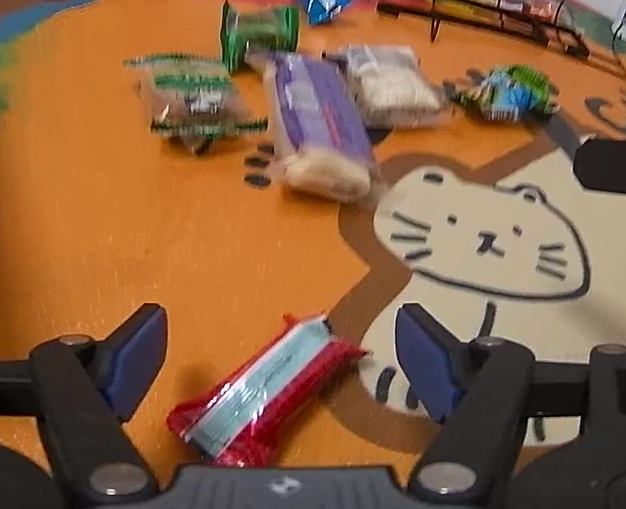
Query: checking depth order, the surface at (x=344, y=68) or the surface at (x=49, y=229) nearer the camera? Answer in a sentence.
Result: The surface at (x=49, y=229) is closer.
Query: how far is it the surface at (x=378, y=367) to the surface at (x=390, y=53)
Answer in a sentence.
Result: They're about 22.2cm apart.
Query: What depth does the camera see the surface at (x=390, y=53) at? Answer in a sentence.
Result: The camera is 34.6cm from the surface at (x=390, y=53).
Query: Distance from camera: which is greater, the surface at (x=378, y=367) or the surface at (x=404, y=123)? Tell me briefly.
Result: the surface at (x=404, y=123)
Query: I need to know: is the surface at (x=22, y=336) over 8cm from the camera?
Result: Yes.
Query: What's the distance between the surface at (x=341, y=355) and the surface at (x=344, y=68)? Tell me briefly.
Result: 21.9cm
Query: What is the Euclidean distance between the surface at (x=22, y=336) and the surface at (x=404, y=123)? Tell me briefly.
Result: Looks like 24.3cm.
